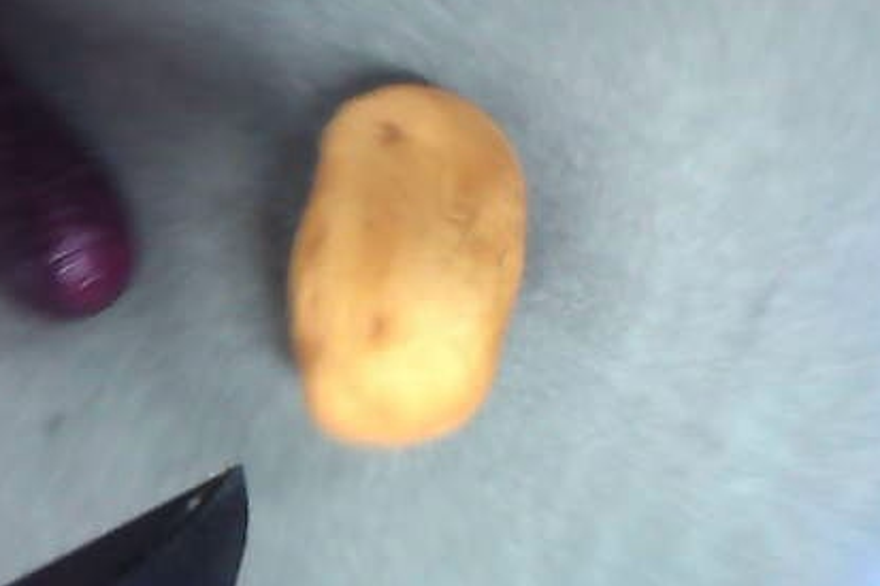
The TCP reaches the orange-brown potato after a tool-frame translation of 0.040 m to the left, 0.003 m up and 0.110 m forward.
